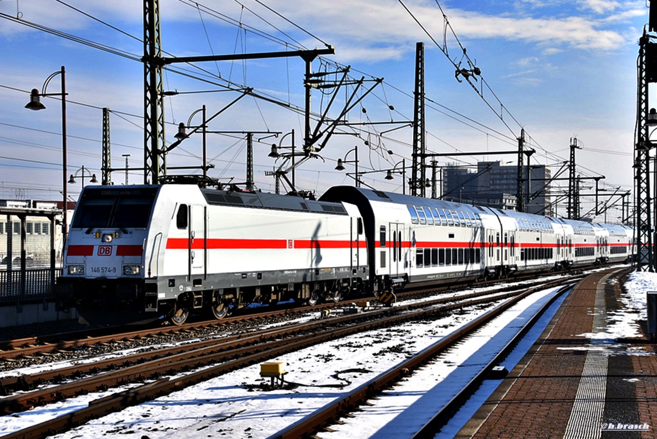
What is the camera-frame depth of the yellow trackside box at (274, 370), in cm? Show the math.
Edge pixels: (260, 369), (285, 368)
Actual span across the view ≈ 39.7 cm
Span in pixels = √((285 - 260)² + (369 - 368)²) = 25 px
Focal length ≈ 720 px
Depth = focal length · actual span / span in pixels = 720 · 39.7 / 25 = 1143.4 cm
